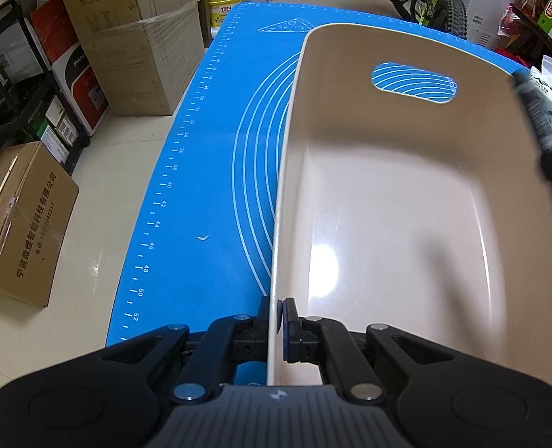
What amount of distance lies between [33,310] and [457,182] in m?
0.995

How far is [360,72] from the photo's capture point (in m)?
0.221

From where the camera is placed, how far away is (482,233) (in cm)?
23.8

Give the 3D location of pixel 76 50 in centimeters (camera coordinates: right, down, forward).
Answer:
(-62.2, -54.5, 66.6)

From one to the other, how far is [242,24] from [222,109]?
0.698ft

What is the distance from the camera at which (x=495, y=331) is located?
0.198 metres

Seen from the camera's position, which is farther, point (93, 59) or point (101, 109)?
point (101, 109)

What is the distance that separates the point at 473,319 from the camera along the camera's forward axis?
0.204 metres

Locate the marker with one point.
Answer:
[540,114]

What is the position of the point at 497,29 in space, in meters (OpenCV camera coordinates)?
(1.036, -0.934, 0.902)

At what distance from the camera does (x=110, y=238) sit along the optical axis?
0.733 m

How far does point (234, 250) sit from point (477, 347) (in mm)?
220

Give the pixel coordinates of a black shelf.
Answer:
[11, 77]

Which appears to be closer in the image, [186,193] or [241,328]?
[241,328]

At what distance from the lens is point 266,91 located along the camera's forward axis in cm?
31.5

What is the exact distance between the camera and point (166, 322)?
205 millimetres

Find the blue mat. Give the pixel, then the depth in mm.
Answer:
[206, 194], 254 mm

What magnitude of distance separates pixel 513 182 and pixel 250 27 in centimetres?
40.8

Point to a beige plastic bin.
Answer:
(399, 194)

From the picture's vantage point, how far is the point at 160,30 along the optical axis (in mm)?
685

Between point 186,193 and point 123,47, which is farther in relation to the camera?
point 123,47
